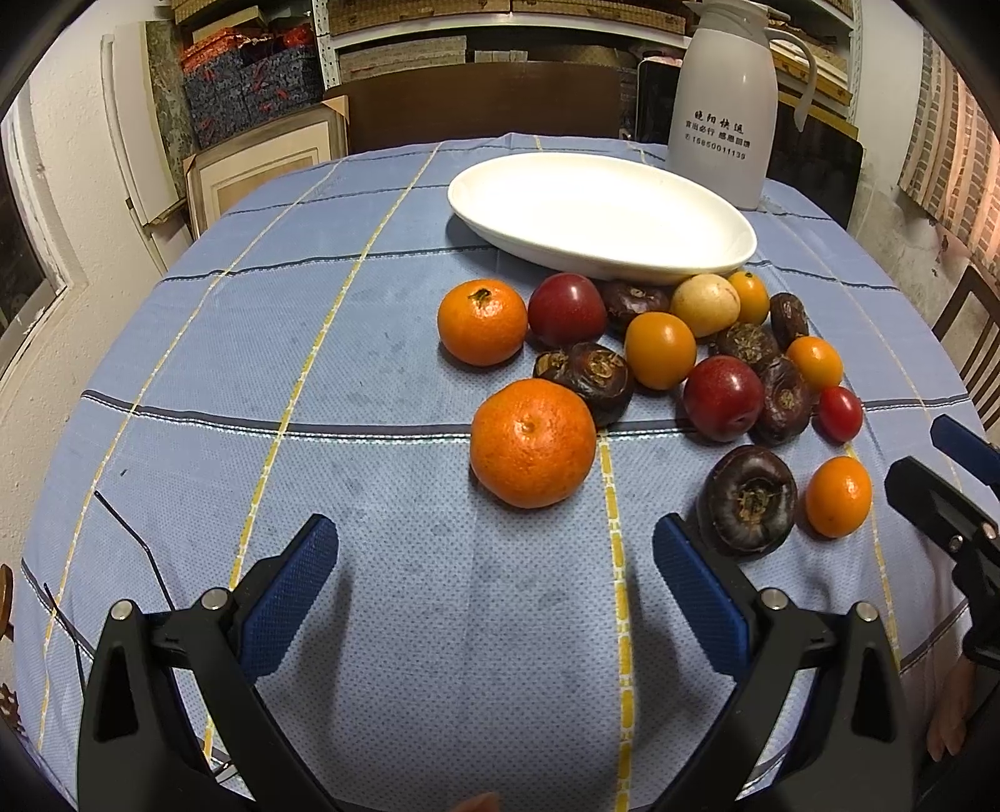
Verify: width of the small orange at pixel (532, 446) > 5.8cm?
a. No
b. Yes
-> a
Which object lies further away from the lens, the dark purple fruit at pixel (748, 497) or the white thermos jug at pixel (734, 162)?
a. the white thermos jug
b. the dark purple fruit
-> a
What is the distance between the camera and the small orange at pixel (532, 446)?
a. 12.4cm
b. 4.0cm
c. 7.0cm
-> a
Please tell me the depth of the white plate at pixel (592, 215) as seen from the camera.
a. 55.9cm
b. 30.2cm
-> b
